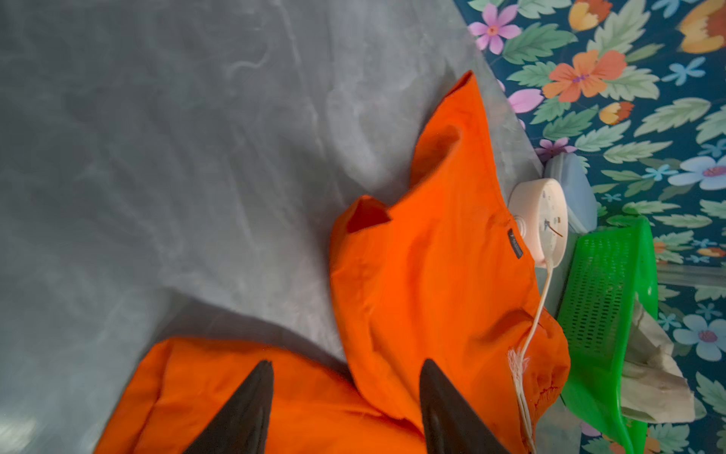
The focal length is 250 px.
### If the round white clock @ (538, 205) were nudged toward the picture's centre line, which way would it travel, right or left?
Left.

### To come at the round white clock from its side facing away from the gripper, should you approach it from its left or right, in the camera's view?
Right.

